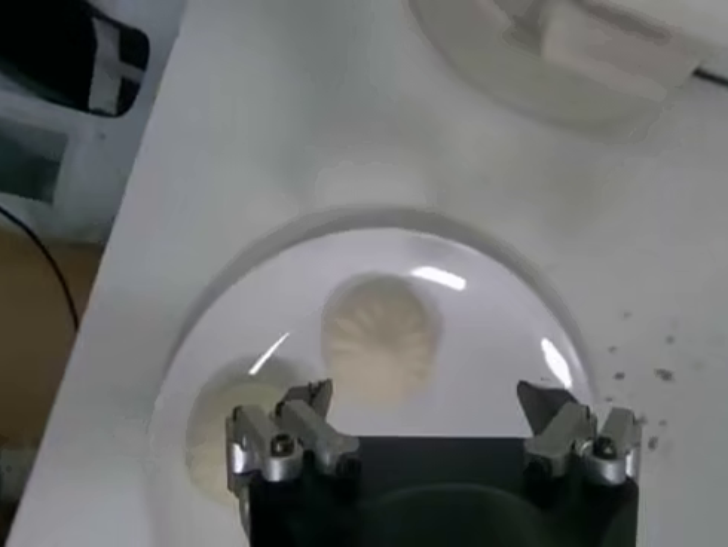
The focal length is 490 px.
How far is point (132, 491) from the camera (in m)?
0.33
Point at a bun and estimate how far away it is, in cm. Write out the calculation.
Location: (382, 335)
Opposite edges: (378, 277), (378, 403)
Size in pixels = 403 - 277 = 126 px
Real size ≈ 9.4 cm
Distance from the camera = focal length * real size / size in pixels = 490 * 9.4 / 126 = 36.6 cm
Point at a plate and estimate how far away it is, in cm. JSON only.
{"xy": [519, 321], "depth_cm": 36.9}
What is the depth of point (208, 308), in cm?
33.1
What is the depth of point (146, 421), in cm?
33.9
